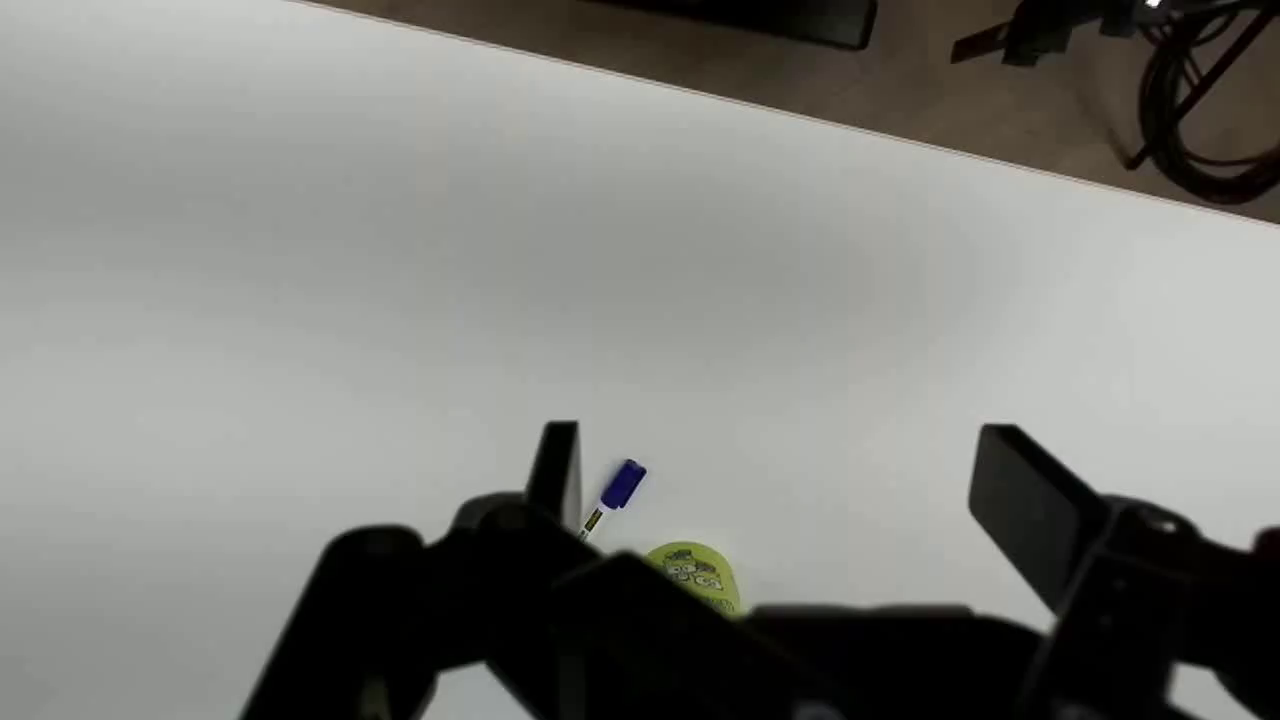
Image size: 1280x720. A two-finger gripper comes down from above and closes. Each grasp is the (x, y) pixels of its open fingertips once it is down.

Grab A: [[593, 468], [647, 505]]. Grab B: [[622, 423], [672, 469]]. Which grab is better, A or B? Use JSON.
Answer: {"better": "A", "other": "misses"}

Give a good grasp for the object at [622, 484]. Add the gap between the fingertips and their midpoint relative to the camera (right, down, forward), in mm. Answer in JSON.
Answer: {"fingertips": [[593, 479], [636, 506]], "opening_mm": 40, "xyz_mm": [-22, 99, 562]}

